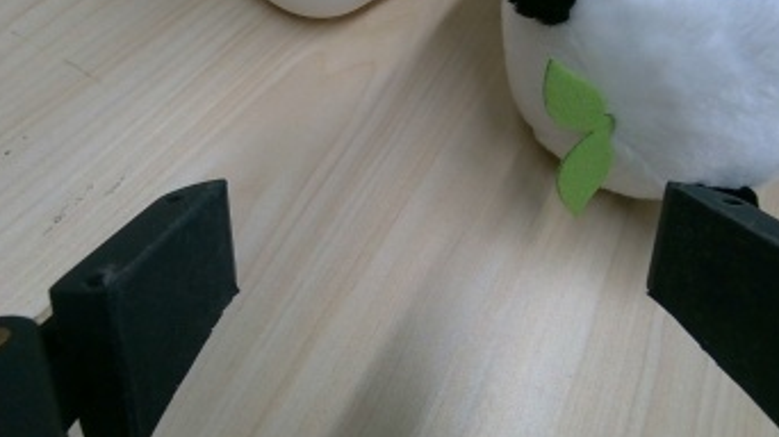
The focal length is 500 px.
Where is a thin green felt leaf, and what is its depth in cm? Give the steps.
Location: (575, 99)
Endpoints: (544, 84), (601, 122)
Size in pixels = sqrt((601 - 544)^2 + (122 - 84)^2) = 69 px
Real size: about 2.2 cm
Distance = focal length * real size / size in pixels = 500 * 2.2 / 69 = 15.9 cm
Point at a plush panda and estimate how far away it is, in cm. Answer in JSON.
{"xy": [691, 5], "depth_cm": 13.8}
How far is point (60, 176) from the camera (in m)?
0.176
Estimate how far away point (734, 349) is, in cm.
7.8
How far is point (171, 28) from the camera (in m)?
0.217
